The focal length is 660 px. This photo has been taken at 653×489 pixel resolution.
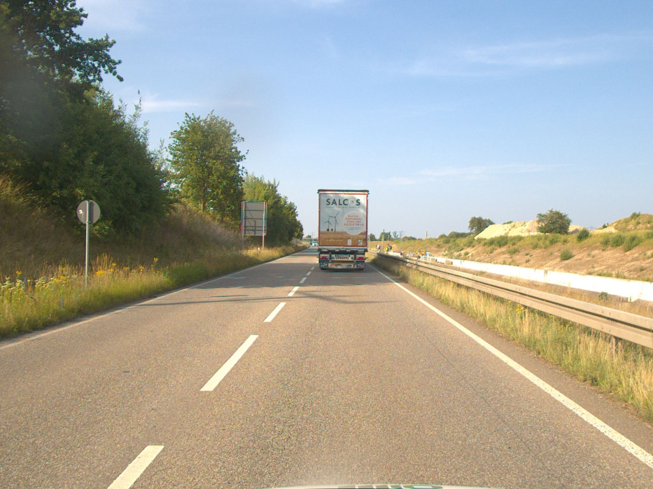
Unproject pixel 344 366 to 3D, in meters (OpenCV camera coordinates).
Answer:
(0.23, 1.45, 8.22)

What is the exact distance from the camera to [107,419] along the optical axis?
5836mm

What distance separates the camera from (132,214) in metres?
33.5

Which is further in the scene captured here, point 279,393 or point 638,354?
point 638,354

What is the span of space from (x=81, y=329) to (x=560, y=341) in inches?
330

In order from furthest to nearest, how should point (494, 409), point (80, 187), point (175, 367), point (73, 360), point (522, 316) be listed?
point (80, 187), point (522, 316), point (73, 360), point (175, 367), point (494, 409)

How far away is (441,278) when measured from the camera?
21.0 m

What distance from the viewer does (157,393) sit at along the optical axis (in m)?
6.78

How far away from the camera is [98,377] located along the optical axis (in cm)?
773

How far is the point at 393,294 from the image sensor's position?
19556 mm

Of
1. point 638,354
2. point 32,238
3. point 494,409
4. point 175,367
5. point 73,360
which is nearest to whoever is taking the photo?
point 494,409

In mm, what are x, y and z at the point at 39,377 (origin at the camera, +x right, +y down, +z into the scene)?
(-3267, 1447, 7662)

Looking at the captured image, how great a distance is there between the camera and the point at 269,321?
507 inches

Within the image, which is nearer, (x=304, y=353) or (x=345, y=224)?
(x=304, y=353)

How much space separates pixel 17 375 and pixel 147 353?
1.78 meters

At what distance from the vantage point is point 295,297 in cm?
1848

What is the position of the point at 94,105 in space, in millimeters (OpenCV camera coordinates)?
(-10651, -6092, 30710)

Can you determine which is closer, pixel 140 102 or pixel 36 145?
pixel 36 145

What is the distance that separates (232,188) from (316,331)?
58491 millimetres

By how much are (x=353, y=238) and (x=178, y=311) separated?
730 inches

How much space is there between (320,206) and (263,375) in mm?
25176

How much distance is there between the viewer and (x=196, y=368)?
320 inches

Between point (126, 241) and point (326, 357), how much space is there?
946 inches
